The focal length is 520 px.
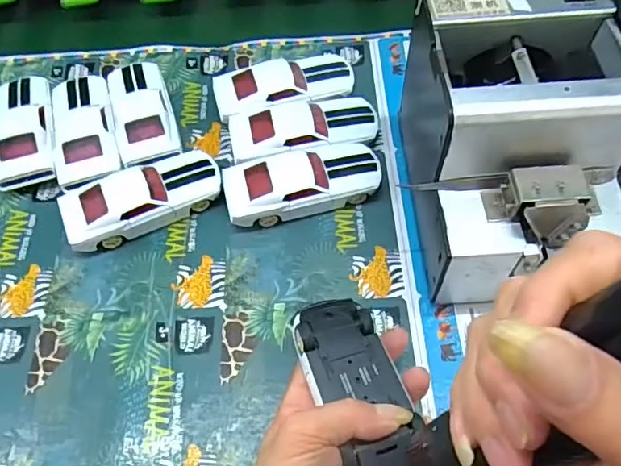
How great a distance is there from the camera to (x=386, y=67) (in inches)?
20.88

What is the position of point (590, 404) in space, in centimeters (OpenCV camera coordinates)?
(6.5, 3.9, 12.1)

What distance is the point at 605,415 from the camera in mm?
120

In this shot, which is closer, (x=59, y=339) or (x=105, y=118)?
(x=59, y=339)

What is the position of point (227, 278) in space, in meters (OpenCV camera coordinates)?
(-0.067, 0.036, 0.418)

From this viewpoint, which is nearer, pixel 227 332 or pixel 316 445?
pixel 316 445

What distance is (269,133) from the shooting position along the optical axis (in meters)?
0.450

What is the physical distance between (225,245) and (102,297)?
0.104 metres

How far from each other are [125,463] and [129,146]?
0.252 meters

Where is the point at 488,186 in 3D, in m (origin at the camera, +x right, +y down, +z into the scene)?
(0.118, -0.031, 0.347)

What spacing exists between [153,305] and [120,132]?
0.160 meters

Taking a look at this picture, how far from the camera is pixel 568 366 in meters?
0.120

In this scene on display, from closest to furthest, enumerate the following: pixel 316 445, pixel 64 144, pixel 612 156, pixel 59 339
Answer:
pixel 316 445 → pixel 612 156 → pixel 59 339 → pixel 64 144

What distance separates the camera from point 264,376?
14.82 inches

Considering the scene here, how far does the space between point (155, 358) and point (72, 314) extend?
79 mm

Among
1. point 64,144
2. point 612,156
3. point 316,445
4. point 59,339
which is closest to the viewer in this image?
point 316,445

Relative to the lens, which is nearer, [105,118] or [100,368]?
[100,368]

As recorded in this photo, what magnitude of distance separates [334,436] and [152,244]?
234 mm

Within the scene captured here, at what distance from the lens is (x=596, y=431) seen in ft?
0.397

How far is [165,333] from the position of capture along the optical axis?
39.7 cm

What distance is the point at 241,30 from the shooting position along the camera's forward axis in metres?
0.630

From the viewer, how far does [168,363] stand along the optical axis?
38.5cm

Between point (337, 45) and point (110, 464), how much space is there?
0.433 m
